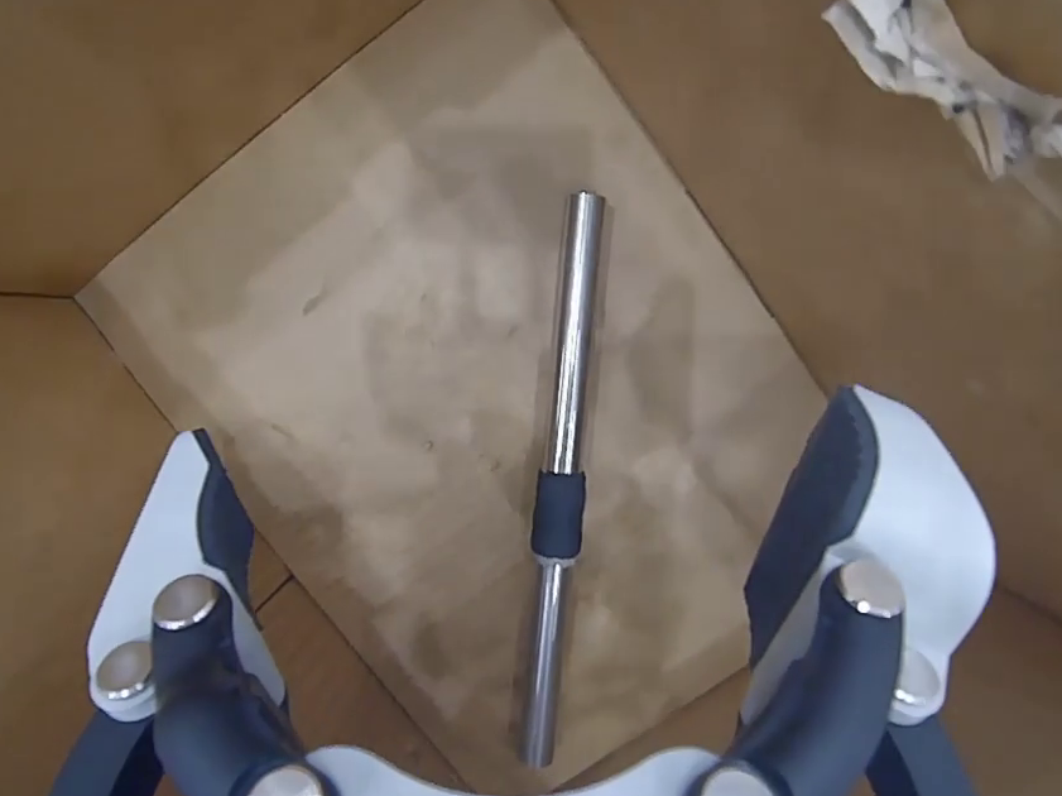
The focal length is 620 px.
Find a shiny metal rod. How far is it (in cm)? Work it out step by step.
Pixel: (566, 412)
Opposite edges: (532, 767), (591, 191)
Size in the image = √((591 - 532)² + (767 - 191)²) = 579 px
Real size ≈ 23.4 cm
Distance = focal length · real size / size in the image = 620 · 23.4 / 579 = 25.1 cm
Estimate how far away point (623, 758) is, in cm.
26.0
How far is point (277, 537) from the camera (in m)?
0.254
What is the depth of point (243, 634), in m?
0.087
